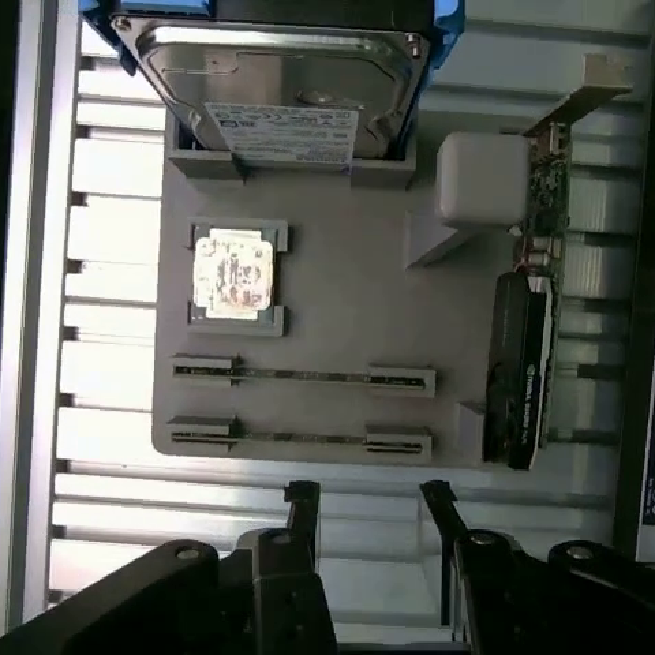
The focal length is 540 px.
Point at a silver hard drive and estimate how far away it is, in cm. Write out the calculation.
Pixel: (272, 94)
Endpoints: (156, 89), (412, 103)
Size in the image = √((412 - 156)² + (103 - 89)²) = 256 px
Actual size ≈ 9.9 cm
Depth = focal length × actual size / size in the image = 540 × 9.9 / 256 = 20.9 cm
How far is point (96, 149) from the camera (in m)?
0.314
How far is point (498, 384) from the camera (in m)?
0.270
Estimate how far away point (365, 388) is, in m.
0.310
